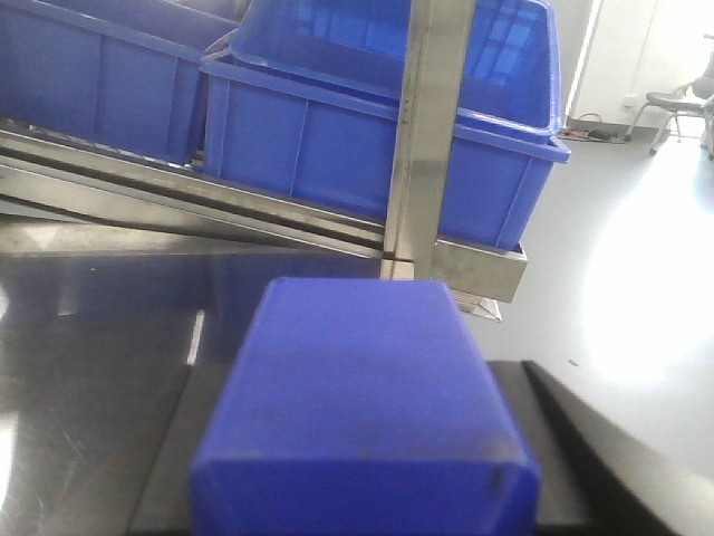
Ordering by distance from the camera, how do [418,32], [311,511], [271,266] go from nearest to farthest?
[311,511]
[418,32]
[271,266]

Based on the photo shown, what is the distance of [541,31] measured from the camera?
0.837m

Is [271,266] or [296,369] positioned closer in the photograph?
[296,369]

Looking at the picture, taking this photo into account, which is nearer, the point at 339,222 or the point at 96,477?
the point at 96,477

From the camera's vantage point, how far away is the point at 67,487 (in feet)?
1.145

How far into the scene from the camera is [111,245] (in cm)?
64.9

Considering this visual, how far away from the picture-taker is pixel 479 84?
36.50 inches

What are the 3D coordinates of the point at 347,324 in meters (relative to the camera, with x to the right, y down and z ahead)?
(-0.001, 0.013, 0.096)

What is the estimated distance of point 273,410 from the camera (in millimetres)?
75

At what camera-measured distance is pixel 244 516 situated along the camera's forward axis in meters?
0.067

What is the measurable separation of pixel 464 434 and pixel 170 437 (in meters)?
0.045

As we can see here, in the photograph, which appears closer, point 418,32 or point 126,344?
point 126,344

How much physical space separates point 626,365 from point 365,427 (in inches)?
73.02

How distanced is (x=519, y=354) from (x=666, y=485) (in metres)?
1.737

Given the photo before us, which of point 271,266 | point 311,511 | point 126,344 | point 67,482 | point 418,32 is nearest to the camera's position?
point 311,511

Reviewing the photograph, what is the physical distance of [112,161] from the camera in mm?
704

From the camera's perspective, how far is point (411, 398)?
3.03 inches

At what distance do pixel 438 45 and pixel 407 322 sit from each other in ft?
1.746

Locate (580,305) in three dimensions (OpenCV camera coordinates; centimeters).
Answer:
(80.9, 20.9, 200.2)

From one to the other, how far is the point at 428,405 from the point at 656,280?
2433 millimetres

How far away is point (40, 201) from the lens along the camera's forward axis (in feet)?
2.252

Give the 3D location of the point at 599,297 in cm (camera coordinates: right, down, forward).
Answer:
(90.2, 18.6, 205.9)

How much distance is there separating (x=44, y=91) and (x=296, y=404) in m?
0.809
